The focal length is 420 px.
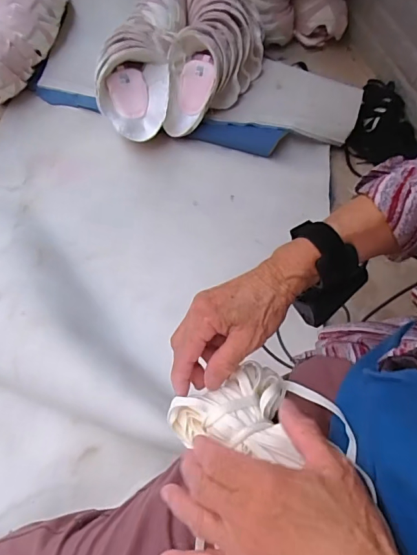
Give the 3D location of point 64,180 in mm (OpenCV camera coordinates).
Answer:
(-328, -222, 942)

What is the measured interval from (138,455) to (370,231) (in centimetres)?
49.6

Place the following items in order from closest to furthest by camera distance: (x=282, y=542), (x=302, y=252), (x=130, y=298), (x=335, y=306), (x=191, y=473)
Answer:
(x=282, y=542) → (x=191, y=473) → (x=302, y=252) → (x=335, y=306) → (x=130, y=298)

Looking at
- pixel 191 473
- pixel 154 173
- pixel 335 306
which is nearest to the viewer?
pixel 191 473

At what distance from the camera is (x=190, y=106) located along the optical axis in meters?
0.952

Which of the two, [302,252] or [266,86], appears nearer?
[302,252]

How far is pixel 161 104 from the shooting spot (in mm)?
925

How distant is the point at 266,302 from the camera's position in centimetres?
34.7

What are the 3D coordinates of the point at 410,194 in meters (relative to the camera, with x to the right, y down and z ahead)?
(0.159, -0.066, 0.339)

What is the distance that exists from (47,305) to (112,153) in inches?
16.22

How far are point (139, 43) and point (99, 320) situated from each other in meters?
0.645

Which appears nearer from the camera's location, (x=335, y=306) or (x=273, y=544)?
(x=273, y=544)

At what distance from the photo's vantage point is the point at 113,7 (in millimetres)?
1087

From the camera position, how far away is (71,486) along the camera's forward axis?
2.141ft

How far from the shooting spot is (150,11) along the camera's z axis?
0.964m

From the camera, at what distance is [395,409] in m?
0.304

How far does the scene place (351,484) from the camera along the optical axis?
262mm

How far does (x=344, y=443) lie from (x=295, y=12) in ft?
3.786

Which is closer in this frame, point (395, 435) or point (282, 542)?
point (282, 542)

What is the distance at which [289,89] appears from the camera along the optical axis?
3.305 feet

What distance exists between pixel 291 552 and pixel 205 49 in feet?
3.222

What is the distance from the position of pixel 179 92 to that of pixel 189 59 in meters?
0.086

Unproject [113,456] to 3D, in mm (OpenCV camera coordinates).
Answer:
(-149, 278, 672)
